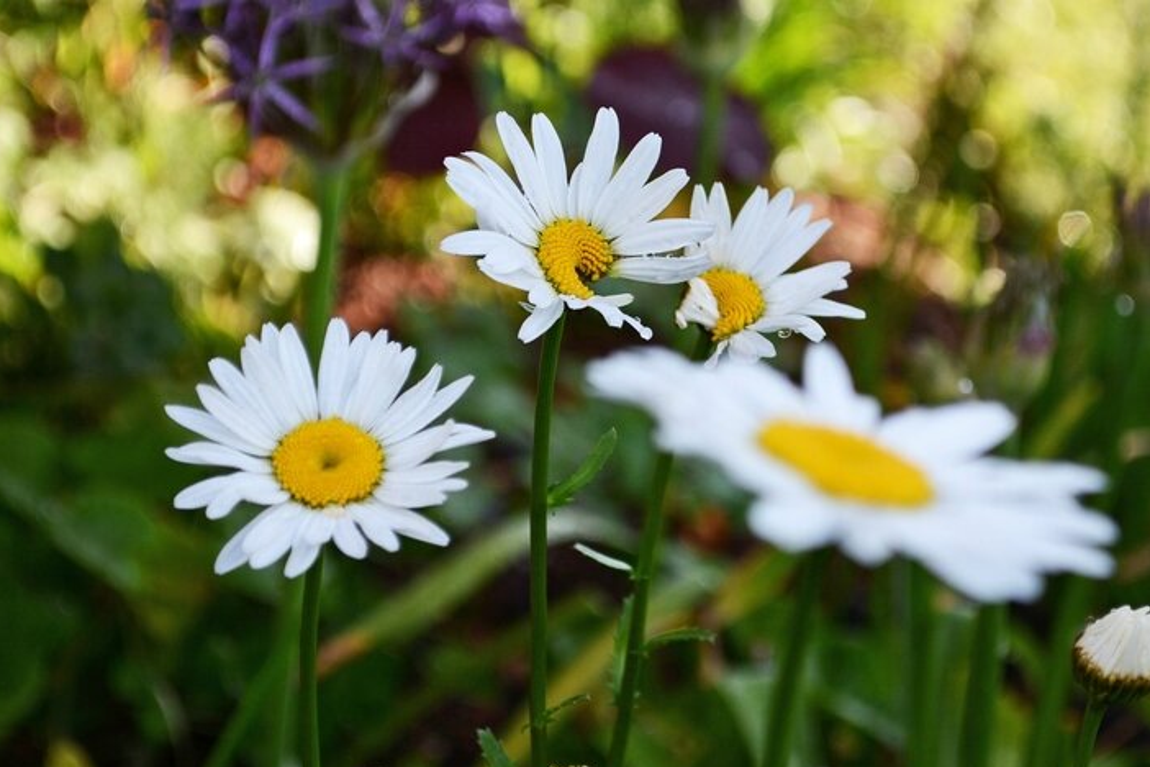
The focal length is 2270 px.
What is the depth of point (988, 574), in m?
0.275
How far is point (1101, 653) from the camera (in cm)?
36.8
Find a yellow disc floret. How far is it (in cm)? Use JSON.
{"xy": [846, 464], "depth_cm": 29.2}
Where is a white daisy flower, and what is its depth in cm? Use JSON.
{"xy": [873, 469], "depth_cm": 29.2}
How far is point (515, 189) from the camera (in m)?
0.349
